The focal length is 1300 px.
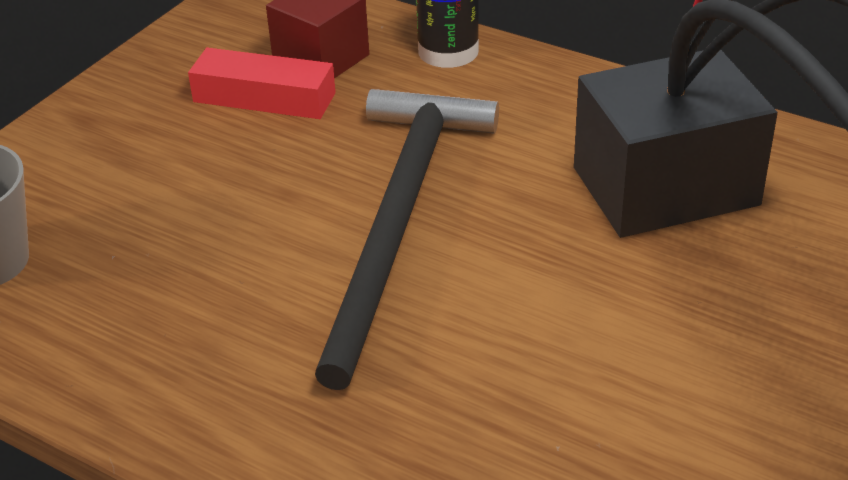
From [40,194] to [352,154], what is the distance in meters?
0.26

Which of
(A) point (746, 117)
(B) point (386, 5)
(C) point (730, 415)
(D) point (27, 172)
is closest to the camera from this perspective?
(C) point (730, 415)

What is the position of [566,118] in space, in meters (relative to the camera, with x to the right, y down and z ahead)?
(0.122, -0.104, 1.115)

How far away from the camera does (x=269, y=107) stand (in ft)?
3.71

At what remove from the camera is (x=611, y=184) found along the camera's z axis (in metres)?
0.98

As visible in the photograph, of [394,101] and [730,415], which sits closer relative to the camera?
[730,415]

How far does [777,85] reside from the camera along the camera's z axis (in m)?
2.31

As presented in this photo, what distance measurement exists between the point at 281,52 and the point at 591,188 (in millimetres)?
327

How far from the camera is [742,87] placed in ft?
3.21

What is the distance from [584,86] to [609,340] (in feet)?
0.67

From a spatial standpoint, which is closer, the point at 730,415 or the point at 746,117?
the point at 730,415

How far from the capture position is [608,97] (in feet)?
3.20

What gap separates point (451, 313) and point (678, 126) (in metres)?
0.21

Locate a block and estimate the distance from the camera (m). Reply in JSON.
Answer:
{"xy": [319, 31], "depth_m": 1.127}

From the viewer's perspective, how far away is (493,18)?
99.11 inches

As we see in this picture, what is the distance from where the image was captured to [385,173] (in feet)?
3.49

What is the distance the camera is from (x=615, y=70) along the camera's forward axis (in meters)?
1.00

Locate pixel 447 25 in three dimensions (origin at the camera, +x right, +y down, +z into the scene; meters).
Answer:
(0.021, -0.190, 1.152)
